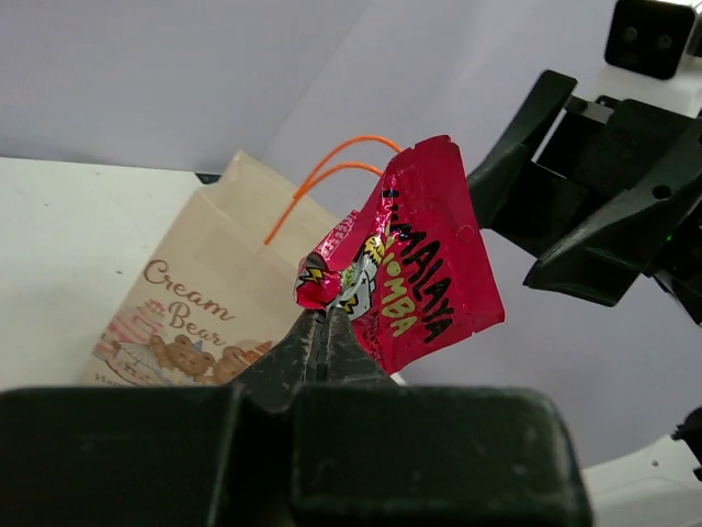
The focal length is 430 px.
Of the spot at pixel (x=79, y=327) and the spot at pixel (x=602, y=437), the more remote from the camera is the spot at pixel (x=602, y=437).
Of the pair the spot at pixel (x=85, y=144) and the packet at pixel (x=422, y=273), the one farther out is the spot at pixel (x=85, y=144).
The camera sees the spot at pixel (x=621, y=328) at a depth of 691 mm.
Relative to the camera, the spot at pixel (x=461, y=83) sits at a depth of 759 mm.
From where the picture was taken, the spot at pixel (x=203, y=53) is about 670 mm away.
